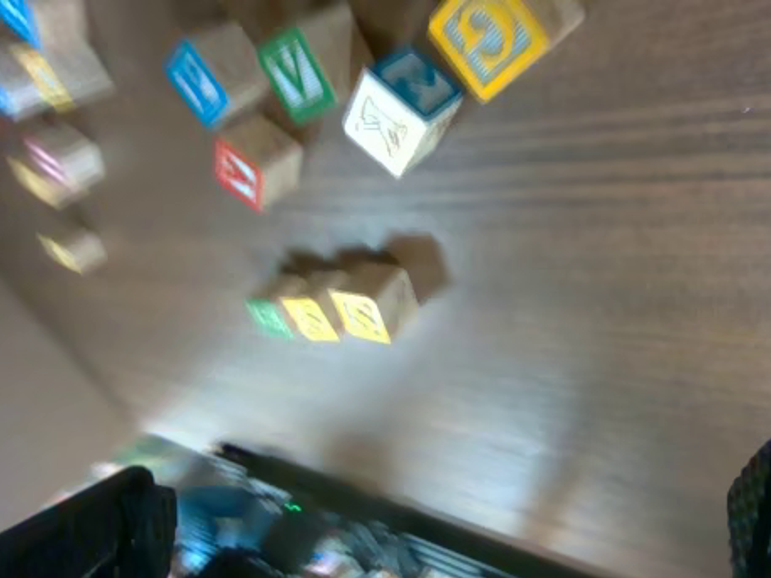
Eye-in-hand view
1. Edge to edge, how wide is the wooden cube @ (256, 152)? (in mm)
48
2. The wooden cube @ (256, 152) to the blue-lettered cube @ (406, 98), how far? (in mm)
107
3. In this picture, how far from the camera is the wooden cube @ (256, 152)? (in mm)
275
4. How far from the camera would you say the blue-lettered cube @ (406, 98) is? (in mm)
201
